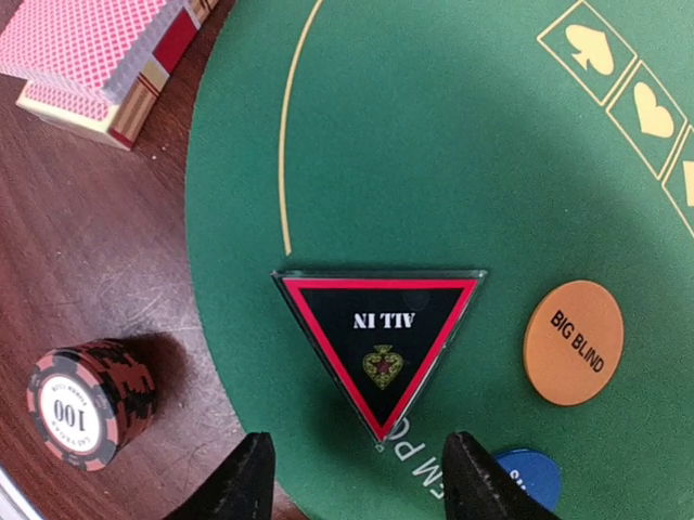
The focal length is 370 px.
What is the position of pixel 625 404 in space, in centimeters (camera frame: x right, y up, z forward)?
(12.1, -6.5, 12.2)

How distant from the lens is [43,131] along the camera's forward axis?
0.124 m

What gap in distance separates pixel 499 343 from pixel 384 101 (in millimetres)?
97

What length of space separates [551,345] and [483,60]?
115 millimetres

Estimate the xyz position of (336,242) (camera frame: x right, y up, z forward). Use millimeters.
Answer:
(-5, 5, 123)

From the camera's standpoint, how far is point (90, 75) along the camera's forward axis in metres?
0.089

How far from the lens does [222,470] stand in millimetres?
70

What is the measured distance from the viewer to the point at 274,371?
119 millimetres

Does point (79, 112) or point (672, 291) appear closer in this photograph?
point (79, 112)

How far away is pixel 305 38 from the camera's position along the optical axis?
0.127 metres

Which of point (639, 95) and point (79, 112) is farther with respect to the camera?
point (639, 95)

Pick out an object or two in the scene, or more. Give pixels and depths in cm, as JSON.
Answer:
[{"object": "orange disc button", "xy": [575, 342], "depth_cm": 12.0}, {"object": "red-black triangle marker", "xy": [377, 337], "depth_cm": 11.1}, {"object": "pink-backed playing cards", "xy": [93, 43], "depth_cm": 9.0}]

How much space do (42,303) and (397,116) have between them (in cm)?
16.7

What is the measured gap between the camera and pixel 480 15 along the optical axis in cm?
13.1

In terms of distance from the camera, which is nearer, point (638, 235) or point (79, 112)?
point (79, 112)

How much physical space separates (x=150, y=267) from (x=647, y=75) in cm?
25.1

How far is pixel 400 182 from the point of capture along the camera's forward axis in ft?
0.409

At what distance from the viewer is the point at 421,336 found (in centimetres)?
11.2
